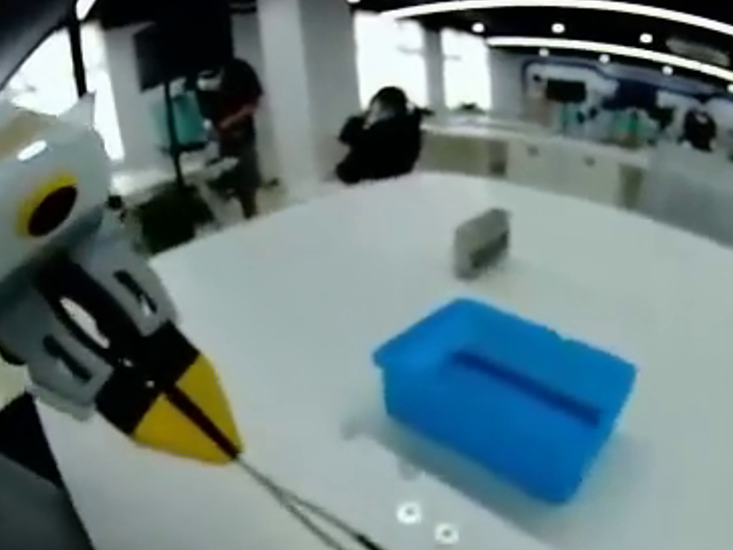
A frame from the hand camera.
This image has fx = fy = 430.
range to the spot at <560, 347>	31.4 centimetres.
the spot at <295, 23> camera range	340.3 centimetres.
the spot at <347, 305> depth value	50.0 centimetres.
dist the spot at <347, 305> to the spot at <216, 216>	205.2 centimetres.
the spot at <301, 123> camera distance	389.6 centimetres.
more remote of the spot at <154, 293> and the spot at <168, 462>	The spot at <168, 462>.
